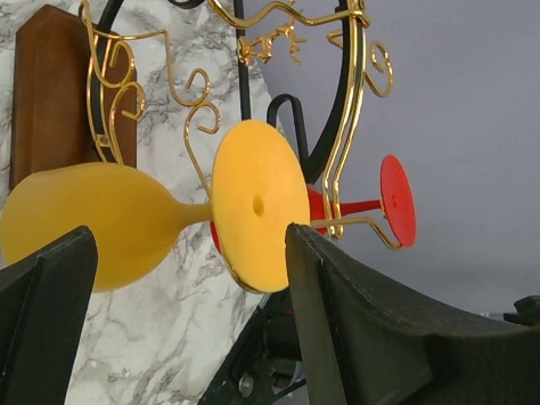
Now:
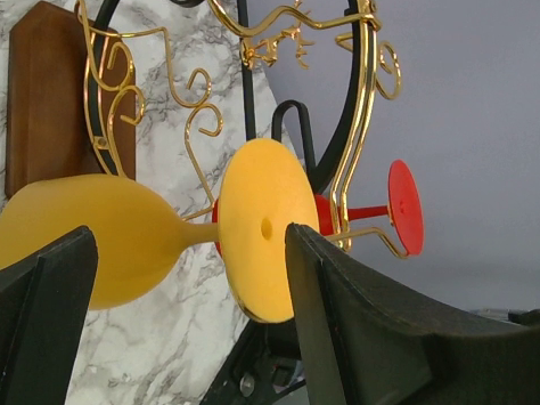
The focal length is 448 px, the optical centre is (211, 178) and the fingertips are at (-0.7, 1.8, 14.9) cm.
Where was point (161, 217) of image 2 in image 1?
[157, 200]
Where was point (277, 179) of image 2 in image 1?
[268, 160]
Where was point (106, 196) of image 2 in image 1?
[105, 185]
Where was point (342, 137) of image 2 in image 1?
[332, 130]
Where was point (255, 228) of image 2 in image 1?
[247, 205]
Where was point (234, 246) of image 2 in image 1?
[227, 222]
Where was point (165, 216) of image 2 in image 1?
[162, 198]
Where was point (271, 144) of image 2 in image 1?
[263, 126]
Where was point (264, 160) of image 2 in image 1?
[256, 141]
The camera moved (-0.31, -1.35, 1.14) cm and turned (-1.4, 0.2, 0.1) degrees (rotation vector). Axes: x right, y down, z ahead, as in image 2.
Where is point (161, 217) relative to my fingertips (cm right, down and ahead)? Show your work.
Same point in image 1: (157, 200)
Lens distortion: small
Without the rotation = (157, 200) rotated by (1.4, -0.2, -0.1) degrees = (155, 189)
Parallax in y = 189 - 217 = -28 px
Pixels from centre = 189 - 178 = 11 px
Depth = (focal length * move down - pixels from centre * move ahead) / parallax = (448 * (-1.35) - 11 * 1.14) / (-28) = (-604.8 - 12.54) / (-28) = -617.34 / (-28) = 22.0 cm
Right of the camera = (x - centre x) * depth / focal length = (161 - 211) * 22.0 / 448 = -2.5 cm
Down from the camera = (y - centre y) * depth / focal length = (217 - 178) * 22.0 / 448 = 1.9 cm
From the fingertips = (right, down, depth) - fingertips = (-2.5, 1.9, 22.0) - (-0.7, 1.8, 14.9) = (-1.8, 0.1, 7.1) cm
Between the fingers? no
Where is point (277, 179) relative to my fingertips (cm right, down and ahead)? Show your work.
Same point in image 1: (268, 160)
Lens distortion: small
Without the rotation = (268, 160) rotated by (1.4, -0.2, -0.1) degrees = (266, 149)
Parallax in y = 149 - 179 = -30 px
Pixels from centre = 149 - 178 = -29 px
Depth = (focal length * move down - pixels from centre * move ahead) / parallax = (448 * (-1.35) - (-29) * 1.14) / (-30) = (-604.8 - (-33.06)) / (-30) = -571.74 / (-30) = 19.1 cm
Right of the camera = (x - centre x) * depth / focal length = (277 - 211) * 19.1 / 448 = 2.8 cm
Down from the camera = (y - centre y) * depth / focal length = (179 - 178) * 19.1 / 448 = 0.0 cm
From the fingertips = (right, down, depth) - fingertips = (2.8, 0.0, 19.1) - (-0.7, 1.8, 14.9) = (3.5, -1.8, 4.2) cm
Between the fingers? no
